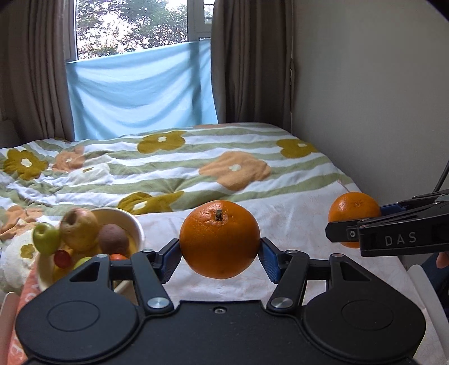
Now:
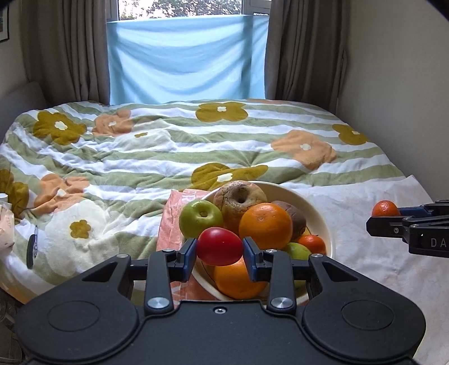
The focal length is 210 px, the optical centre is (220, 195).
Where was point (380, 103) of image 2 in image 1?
[330, 109]
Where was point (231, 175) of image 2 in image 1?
[145, 203]
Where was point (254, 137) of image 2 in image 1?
[183, 164]
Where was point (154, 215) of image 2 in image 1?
hidden
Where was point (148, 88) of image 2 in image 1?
[106, 124]
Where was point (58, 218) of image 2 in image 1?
[14, 242]
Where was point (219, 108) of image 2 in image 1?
[160, 138]
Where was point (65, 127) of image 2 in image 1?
[30, 164]
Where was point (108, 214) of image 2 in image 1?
hidden
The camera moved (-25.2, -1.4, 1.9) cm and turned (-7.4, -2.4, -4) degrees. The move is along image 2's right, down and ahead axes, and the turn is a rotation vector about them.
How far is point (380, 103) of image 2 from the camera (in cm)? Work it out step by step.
Same point in image 1: (330, 109)
Lens distortion: too large to triangulate
Depth by eye ~ 86.8 cm
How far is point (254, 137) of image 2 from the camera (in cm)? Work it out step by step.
Same point in image 1: (183, 164)
Lens distortion: small
With the camera's turn undone = (183, 164) rotated by (7.4, 2.4, 4) degrees = (194, 134)
Parallax in x = 194 - 254 = -60 px
Pixels from centre = 194 - 220 = -26 px
Depth = (focal length * move right - pixels from centre * move ahead) / parallax = (210 * (-25.2) - (-26) * 1.9) / (-60) = (-5292 - (-49.4)) / (-60) = -5242.6 / (-60) = 87.4 cm
